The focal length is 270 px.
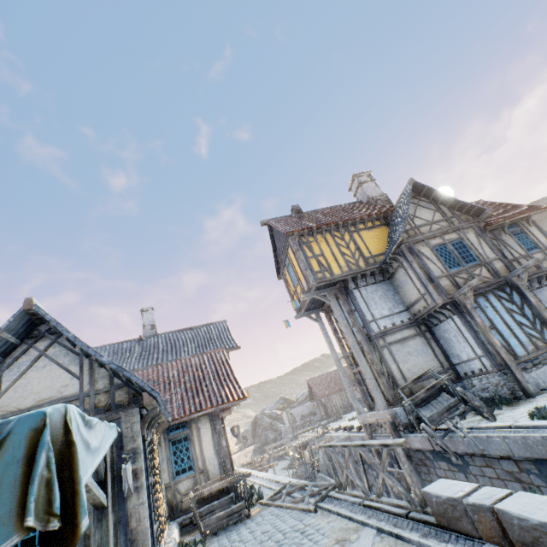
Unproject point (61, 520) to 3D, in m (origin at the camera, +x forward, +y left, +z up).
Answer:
(2.95, 2.29, -2.67)

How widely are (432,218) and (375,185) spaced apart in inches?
252

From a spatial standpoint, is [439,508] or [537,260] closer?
[439,508]

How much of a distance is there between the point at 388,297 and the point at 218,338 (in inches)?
459

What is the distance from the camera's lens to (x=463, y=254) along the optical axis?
484 inches

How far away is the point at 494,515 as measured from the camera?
9.82 feet

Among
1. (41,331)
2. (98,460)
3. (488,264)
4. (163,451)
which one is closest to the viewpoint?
(98,460)

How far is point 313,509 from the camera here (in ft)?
21.0

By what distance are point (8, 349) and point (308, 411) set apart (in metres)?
43.2

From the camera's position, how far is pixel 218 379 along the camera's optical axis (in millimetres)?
12680

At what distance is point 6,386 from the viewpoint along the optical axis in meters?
6.29

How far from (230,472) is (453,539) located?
27.2 feet

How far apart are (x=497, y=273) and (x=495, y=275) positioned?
178 mm

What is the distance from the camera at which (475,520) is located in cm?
323

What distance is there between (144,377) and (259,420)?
147 ft

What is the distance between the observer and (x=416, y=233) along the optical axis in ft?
42.0

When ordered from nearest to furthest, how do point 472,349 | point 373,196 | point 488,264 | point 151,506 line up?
point 151,506, point 472,349, point 488,264, point 373,196

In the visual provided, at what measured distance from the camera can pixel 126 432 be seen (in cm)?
618

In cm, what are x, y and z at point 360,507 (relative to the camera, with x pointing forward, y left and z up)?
(558, -177, -477)

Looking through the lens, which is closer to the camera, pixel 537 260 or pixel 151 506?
pixel 151 506

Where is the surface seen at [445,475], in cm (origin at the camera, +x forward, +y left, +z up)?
(920, -579, -680)

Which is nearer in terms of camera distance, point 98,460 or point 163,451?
point 98,460

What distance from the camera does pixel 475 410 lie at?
28.8 feet
